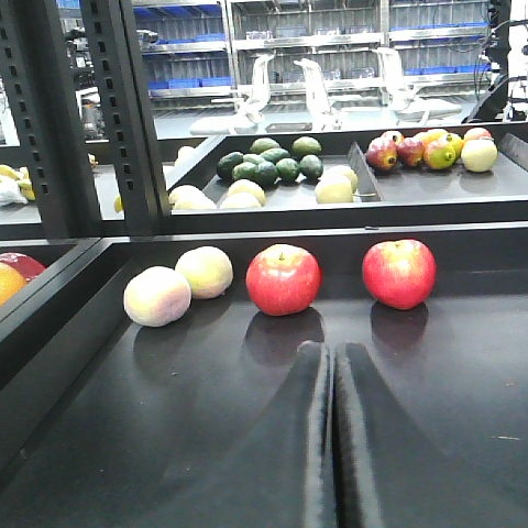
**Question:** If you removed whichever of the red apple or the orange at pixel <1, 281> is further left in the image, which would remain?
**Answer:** the red apple

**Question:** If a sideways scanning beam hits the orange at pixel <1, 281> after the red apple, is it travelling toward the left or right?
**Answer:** left

